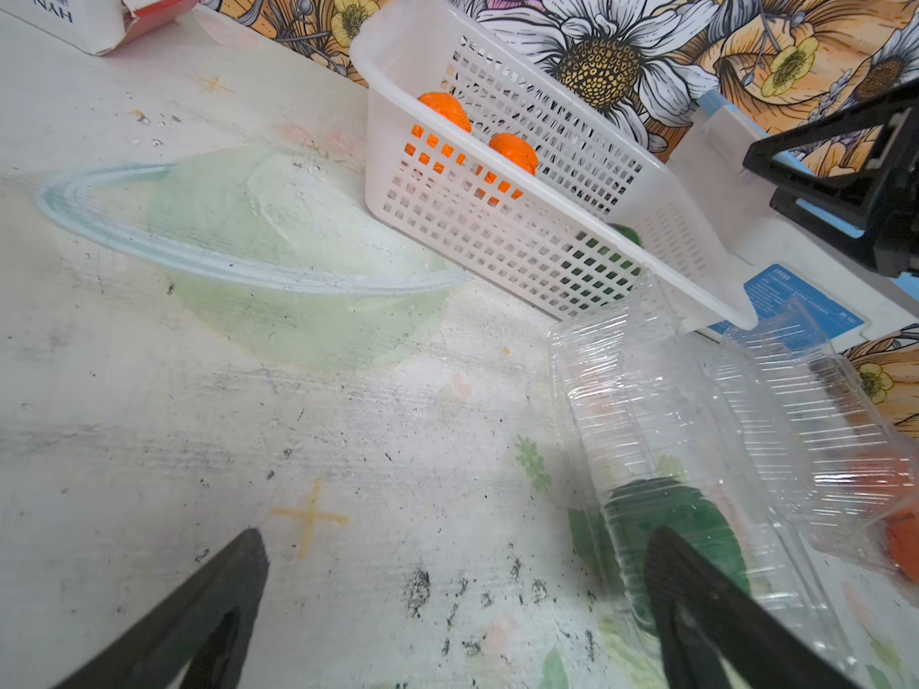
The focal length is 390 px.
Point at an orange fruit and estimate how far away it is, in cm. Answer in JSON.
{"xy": [524, 151], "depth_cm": 37.4}
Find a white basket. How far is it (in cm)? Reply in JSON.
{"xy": [539, 242], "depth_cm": 27.8}
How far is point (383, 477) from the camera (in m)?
0.198
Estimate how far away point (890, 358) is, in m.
0.618
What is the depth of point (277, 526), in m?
0.165
